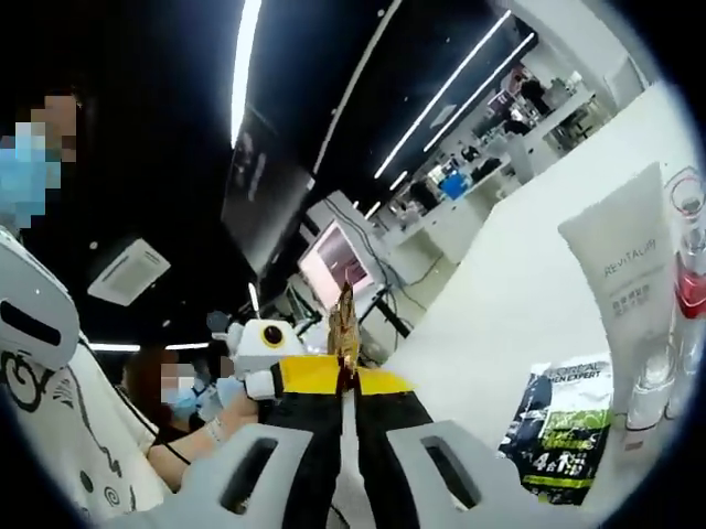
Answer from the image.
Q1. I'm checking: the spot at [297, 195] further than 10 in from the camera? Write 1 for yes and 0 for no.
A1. 1

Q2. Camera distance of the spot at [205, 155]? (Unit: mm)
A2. The depth is 1865 mm.

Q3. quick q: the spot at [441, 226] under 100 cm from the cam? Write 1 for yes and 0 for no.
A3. 0

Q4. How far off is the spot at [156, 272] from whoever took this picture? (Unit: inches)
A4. 88 in or so.

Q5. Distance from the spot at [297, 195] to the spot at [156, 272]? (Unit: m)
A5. Approximately 2.88 m.

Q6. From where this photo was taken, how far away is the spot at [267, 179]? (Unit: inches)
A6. The spot at [267, 179] sits about 24 in away.

